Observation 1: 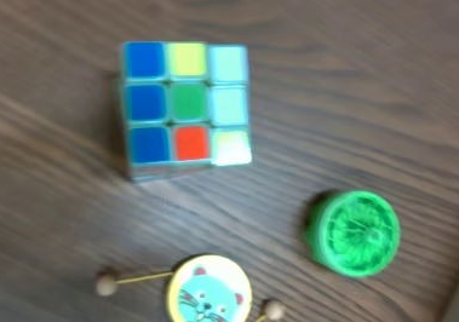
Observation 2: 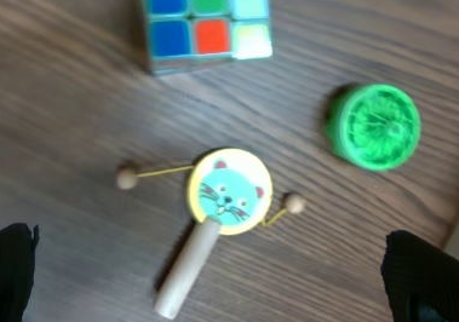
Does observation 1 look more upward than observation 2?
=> yes
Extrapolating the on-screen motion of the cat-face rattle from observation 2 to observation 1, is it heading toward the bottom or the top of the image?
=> the bottom
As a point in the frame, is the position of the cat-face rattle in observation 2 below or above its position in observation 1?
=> above
